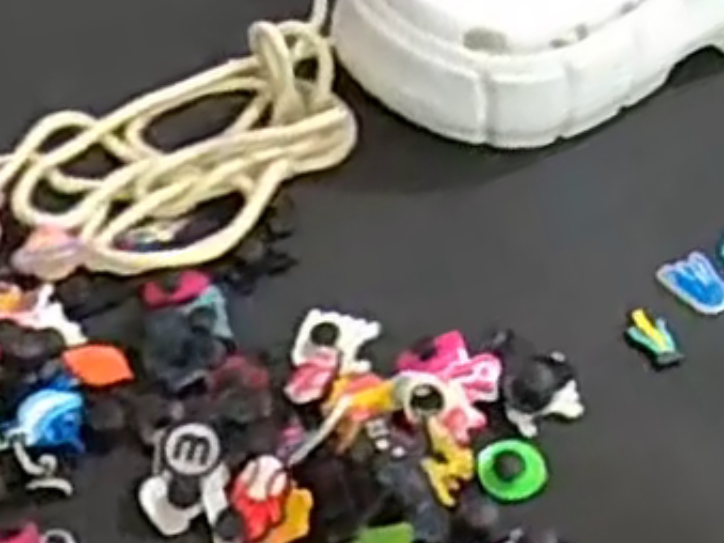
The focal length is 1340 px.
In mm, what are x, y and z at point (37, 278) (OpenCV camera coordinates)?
(-127, 3, 540)

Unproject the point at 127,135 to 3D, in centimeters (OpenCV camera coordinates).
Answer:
(-10.2, -5.9, 59.8)

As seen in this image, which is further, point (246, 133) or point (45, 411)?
point (246, 133)

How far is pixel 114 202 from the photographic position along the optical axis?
56.7cm

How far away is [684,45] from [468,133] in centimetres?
11.0

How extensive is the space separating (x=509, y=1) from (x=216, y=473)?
0.223 m

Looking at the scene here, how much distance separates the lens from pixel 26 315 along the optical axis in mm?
513

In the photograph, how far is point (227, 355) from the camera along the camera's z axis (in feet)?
1.673

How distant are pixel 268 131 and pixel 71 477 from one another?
17.8cm

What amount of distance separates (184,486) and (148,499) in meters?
0.013

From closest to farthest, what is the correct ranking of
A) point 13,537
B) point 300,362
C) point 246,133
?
point 13,537
point 300,362
point 246,133

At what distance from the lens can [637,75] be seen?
0.591 meters

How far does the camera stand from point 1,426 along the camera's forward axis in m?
0.481

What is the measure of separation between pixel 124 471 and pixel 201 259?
100 mm

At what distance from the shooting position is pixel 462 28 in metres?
0.545

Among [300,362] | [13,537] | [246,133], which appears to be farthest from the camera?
[246,133]

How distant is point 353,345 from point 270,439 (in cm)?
5.3

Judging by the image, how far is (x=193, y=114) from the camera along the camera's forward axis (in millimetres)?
608

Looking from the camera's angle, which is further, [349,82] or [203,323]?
[349,82]

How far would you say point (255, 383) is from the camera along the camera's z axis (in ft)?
1.638

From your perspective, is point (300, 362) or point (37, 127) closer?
point (300, 362)

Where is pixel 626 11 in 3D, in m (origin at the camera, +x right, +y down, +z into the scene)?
(0.114, -0.112, 0.572)

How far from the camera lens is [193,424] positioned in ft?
1.528
